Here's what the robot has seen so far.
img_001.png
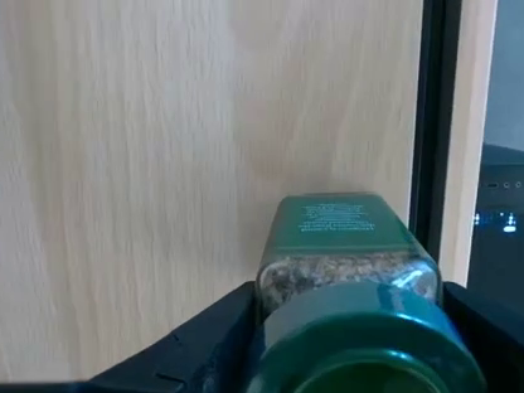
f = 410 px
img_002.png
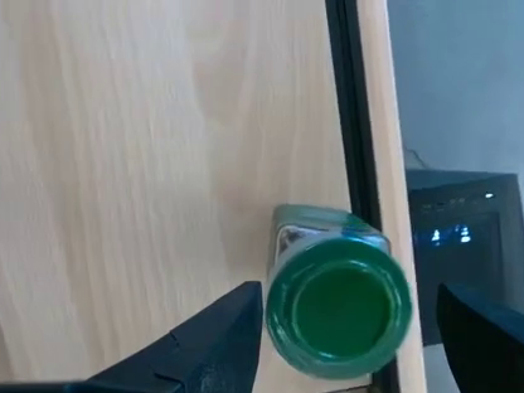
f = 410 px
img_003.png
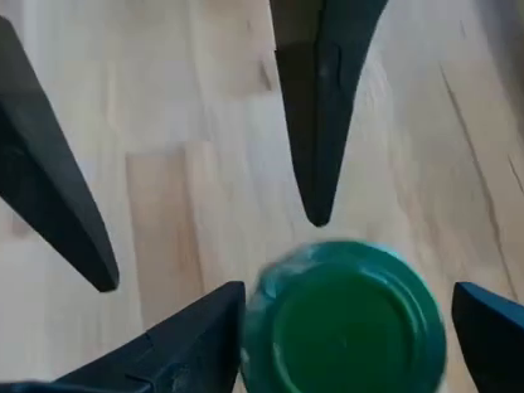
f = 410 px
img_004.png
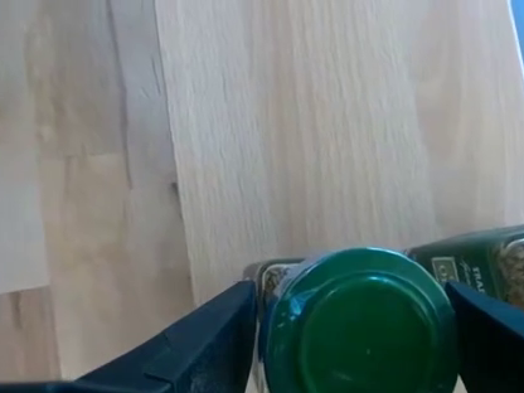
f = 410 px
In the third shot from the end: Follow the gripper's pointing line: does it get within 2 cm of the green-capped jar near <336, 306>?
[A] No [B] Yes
B
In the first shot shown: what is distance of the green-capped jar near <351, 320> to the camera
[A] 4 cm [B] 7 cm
B
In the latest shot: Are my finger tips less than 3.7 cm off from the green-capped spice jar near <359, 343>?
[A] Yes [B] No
A
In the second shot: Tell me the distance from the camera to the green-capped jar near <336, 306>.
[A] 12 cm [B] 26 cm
A
